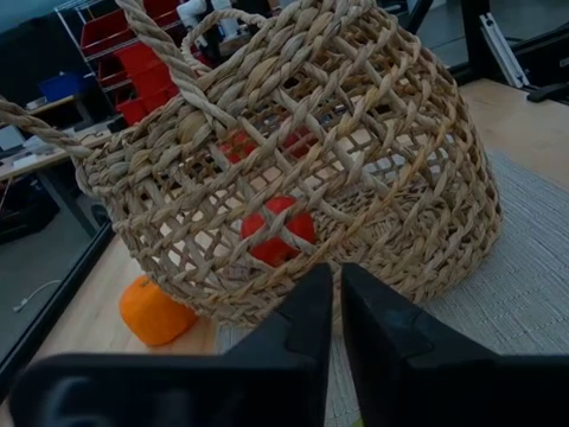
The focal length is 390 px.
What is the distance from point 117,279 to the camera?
21.52 inches

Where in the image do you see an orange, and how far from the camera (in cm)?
(157, 311), 36.9 cm

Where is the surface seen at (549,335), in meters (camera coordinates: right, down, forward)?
(0.173, 0.079, 0.238)

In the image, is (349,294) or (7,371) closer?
(349,294)

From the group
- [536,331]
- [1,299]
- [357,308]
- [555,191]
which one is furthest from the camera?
[1,299]

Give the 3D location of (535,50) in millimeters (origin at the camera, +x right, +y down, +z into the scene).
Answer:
(459, -299, 674)

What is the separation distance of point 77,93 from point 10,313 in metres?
2.044

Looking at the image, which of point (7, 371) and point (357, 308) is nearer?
point (357, 308)

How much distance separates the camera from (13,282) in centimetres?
294.2

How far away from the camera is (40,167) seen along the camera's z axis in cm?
235.3

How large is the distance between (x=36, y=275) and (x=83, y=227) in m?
0.515

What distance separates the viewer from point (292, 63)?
164mm

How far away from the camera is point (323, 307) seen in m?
0.078

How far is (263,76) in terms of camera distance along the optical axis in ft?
0.544

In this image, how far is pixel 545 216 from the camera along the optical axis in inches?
13.15

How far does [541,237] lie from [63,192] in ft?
9.487

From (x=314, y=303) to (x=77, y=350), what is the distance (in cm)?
43.8

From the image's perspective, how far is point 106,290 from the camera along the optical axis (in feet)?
1.743
